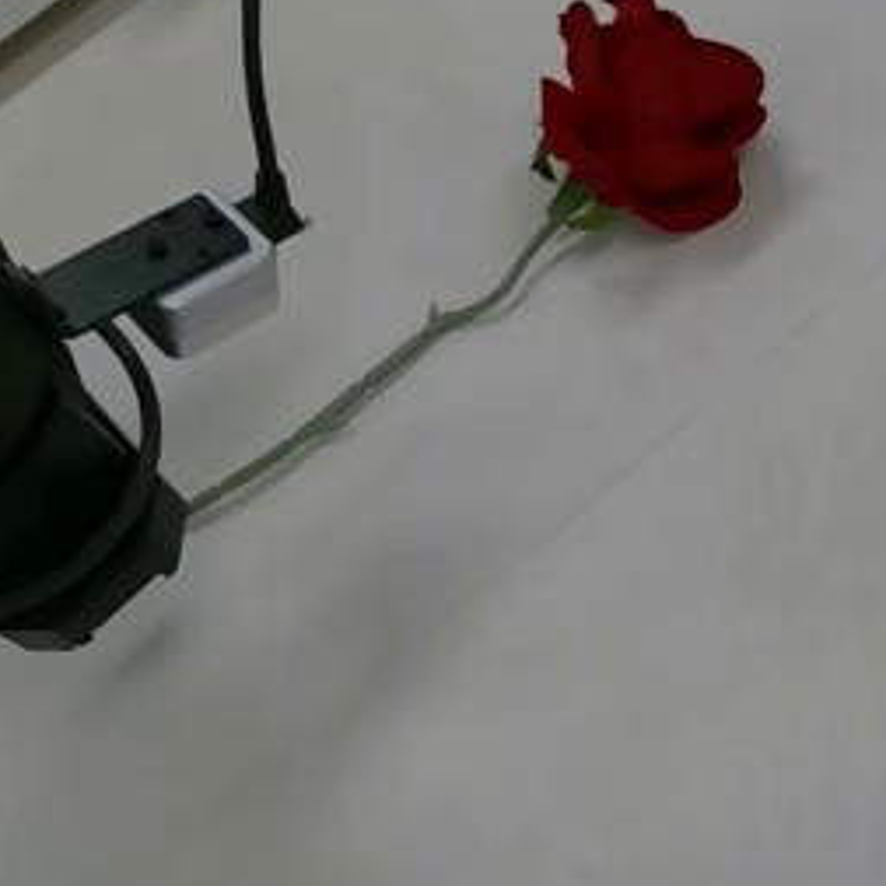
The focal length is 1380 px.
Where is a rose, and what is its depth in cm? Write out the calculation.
Location: (656, 117)
Edges: (567, 48), (740, 179)
Size in the image = √((740 - 567)² + (179 - 48)²) = 217 px
Actual size ≈ 7.9 cm
Distance from the camera = focal length × actual size / size in the image = 1380 × 7.9 / 217 = 50.2 cm
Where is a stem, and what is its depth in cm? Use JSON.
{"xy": [435, 327], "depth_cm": 52.8}
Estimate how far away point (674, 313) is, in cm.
48.8
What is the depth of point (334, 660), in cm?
46.4
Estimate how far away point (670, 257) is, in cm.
50.2
